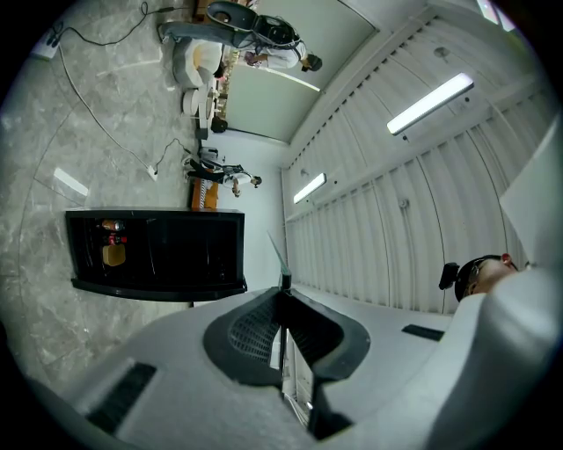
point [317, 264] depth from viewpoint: 292.7 cm
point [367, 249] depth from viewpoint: 180.1 cm
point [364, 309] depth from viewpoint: 153.3 cm
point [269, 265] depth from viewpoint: 367.0 cm
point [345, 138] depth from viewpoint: 213.5 cm
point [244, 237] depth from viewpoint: 352.3 cm
